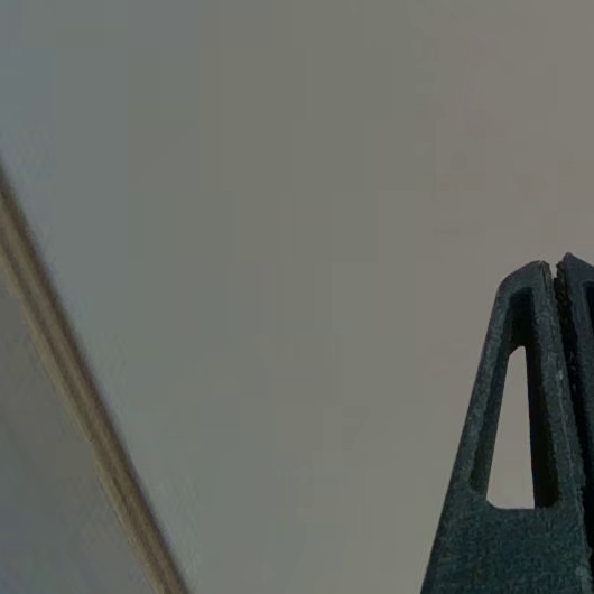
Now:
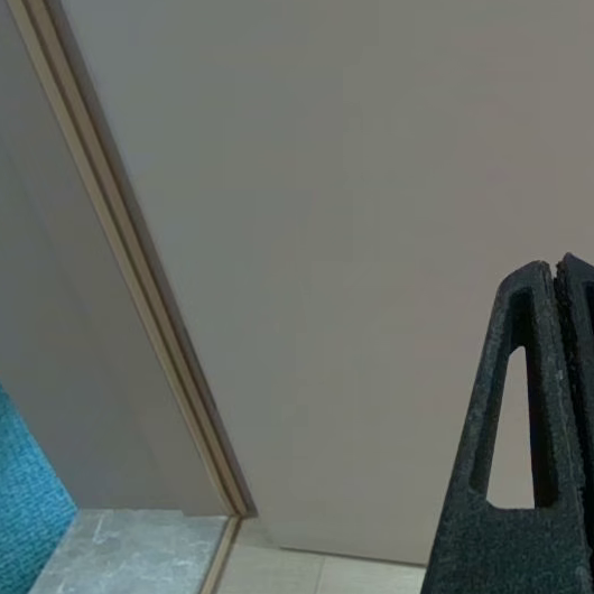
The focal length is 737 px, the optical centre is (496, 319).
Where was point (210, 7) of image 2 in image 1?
[146, 169]
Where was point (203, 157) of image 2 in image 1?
[141, 308]
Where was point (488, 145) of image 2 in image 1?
[444, 305]
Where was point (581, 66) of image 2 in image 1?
[540, 237]
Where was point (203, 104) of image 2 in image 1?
[140, 259]
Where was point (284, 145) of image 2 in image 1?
[228, 299]
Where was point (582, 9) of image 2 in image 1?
[541, 185]
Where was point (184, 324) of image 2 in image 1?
[124, 460]
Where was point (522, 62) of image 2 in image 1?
[480, 231]
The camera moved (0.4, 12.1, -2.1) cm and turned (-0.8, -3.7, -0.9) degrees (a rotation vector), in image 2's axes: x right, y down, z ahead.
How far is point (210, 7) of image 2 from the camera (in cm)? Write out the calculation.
In image 1: (146, 169)
Lens distortion: small
With the camera's turn undone = (146, 169) rotated by (0.8, 3.7, 0.9) degrees = (204, 158)
Disparity in y = 158 - 7 = 151 px
Pixels from centre = 158 - 319 = -161 px
Depth = (focal length * move down - pixels from centre * move ahead) / disparity = (737 * 12.1 - (-161) * (-2.1)) / 151 = (8917.7 - 338.1) / 151 = 8579.6 / 151 = 56.8 cm
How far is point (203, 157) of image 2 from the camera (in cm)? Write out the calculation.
In image 1: (141, 308)
Lens distortion: small
With the camera's turn undone = (141, 308) rotated by (0.8, 3.7, 0.9) degrees = (198, 293)
Disparity in y = 293 - 157 = 136 px
Pixels from centre = 293 - 319 = -26 px
Depth = (focal length * move down - pixels from centre * move ahead) / disparity = (737 * 12.1 - (-26) * (-2.1)) / 136 = (8917.7 - 54.6) / 136 = 8863.1 / 136 = 65.2 cm
